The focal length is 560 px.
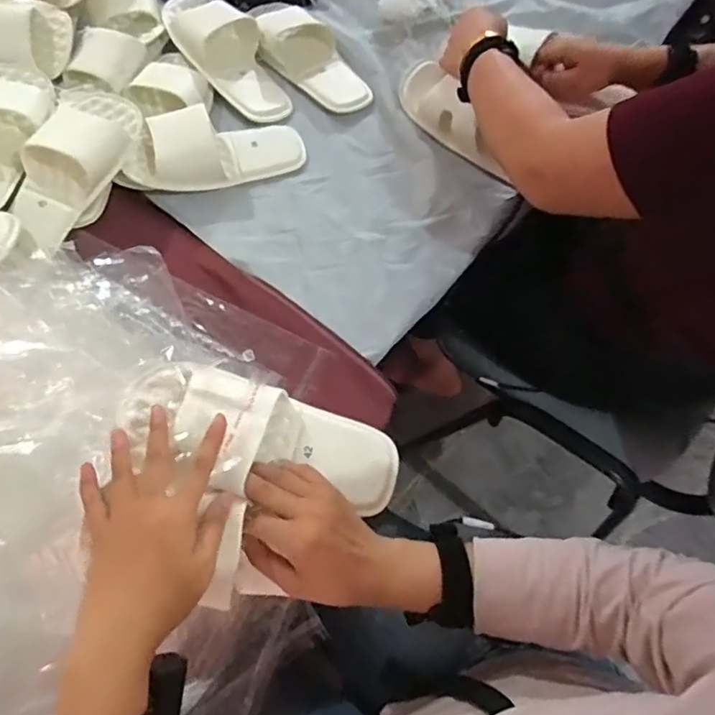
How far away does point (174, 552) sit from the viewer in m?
0.354

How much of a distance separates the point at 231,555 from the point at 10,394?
0.258m

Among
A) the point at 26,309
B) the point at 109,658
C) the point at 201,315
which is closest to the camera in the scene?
the point at 109,658

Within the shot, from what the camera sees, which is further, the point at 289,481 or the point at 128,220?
the point at 128,220

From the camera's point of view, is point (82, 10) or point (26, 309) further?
point (82, 10)

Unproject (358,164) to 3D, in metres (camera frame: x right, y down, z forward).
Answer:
(0.000, -0.240, 0.696)

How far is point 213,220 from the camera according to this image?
649mm

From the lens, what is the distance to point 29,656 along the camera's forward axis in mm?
410

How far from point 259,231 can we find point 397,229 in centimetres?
16.5

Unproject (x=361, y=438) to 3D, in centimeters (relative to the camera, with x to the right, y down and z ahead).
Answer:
(0.3, 7.1, 49.1)

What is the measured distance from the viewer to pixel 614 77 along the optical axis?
726 millimetres

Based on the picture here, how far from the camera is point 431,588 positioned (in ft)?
1.368

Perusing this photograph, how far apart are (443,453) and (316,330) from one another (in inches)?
26.29

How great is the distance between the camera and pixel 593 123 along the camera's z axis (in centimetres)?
48.2

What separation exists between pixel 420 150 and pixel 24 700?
26.77 inches

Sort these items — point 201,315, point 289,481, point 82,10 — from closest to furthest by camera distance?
point 289,481 < point 201,315 < point 82,10

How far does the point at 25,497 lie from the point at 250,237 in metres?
0.360

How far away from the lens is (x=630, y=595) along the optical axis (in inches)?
15.55

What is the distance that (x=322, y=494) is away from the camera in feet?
1.433

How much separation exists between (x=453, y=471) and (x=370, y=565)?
0.802 meters

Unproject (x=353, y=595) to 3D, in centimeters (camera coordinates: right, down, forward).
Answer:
(-0.4, 17.4, 41.3)

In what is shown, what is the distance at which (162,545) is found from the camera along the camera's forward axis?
0.354 m

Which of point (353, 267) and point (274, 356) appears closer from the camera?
point (274, 356)
